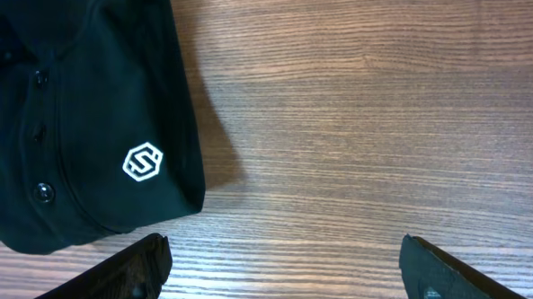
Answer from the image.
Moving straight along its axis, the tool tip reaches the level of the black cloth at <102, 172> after 9 centimeters.
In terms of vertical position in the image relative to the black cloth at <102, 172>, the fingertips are further down.
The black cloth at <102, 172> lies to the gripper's left.
